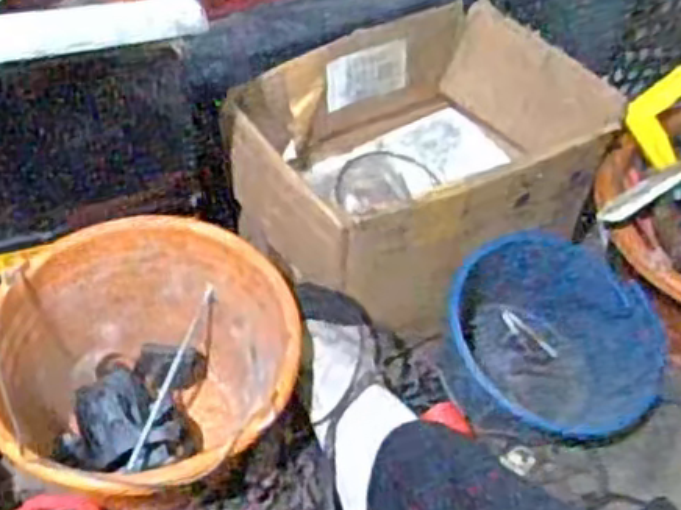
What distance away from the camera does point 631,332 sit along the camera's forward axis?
932 millimetres

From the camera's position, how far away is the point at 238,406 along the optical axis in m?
0.893

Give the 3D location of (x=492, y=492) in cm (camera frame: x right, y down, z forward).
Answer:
(12.2, 19.2, 79.9)

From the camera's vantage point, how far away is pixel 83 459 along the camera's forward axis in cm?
82.6

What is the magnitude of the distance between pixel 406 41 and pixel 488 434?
391 mm

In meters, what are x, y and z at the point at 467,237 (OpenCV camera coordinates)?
(0.112, -0.015, 0.871)

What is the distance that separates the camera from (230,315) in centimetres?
86.1

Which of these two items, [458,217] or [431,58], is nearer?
[458,217]

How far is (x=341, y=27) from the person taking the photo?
0.959m

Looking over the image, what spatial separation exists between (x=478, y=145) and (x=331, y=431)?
1.172 ft

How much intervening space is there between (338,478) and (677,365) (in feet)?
1.101

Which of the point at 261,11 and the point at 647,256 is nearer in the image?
the point at 647,256

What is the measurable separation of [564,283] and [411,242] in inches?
8.28

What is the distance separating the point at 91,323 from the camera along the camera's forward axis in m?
0.893

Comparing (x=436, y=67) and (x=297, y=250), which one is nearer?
(x=297, y=250)

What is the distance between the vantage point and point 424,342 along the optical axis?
3.006ft

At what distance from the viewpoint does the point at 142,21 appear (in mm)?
671

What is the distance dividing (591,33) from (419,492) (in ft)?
1.616

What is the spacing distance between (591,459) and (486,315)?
0.159m

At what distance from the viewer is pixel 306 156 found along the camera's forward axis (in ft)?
3.161

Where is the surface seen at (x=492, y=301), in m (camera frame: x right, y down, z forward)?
(0.144, 0.045, 0.941)
